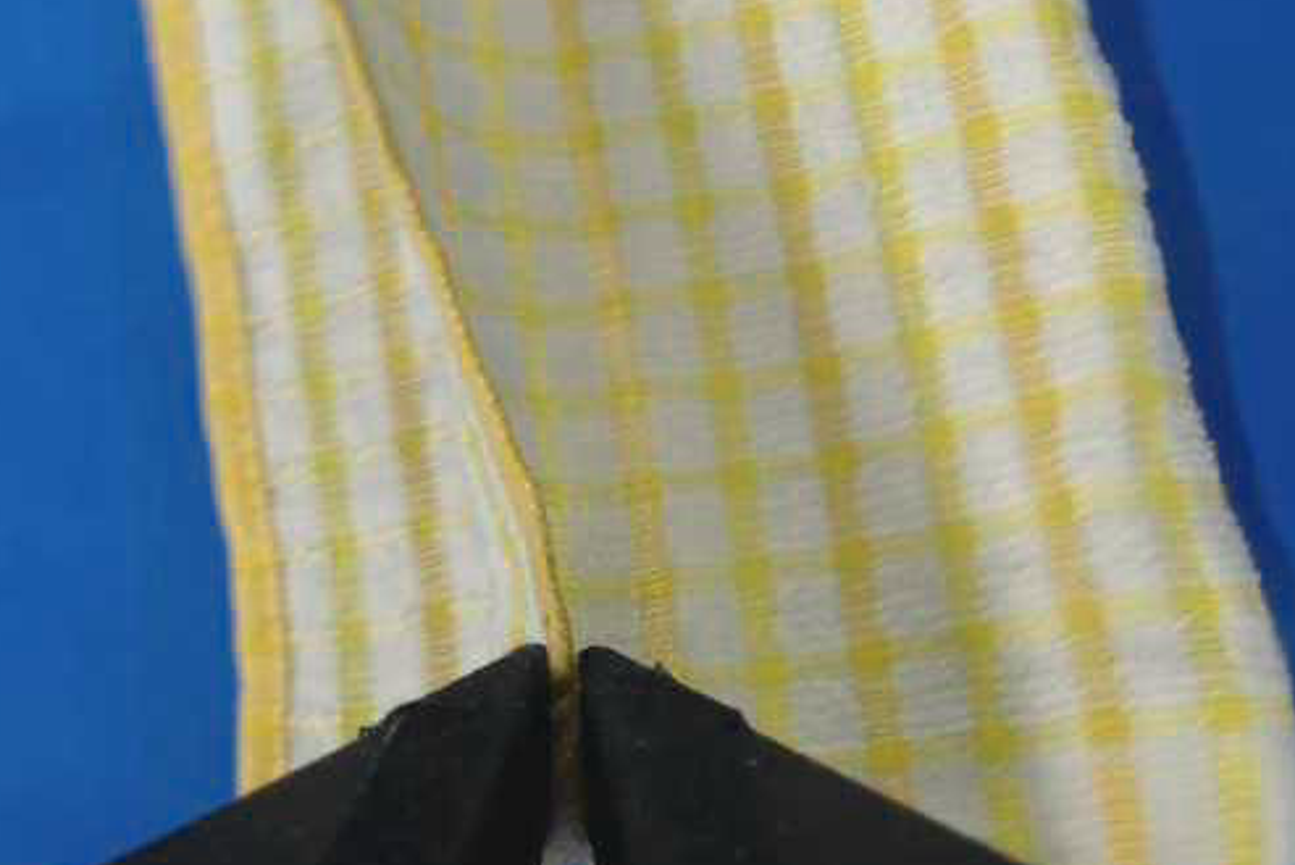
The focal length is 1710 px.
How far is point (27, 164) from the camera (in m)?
0.265
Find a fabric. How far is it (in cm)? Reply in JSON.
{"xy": [697, 327], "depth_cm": 22.0}
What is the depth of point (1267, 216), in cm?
21.7
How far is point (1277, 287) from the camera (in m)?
0.215
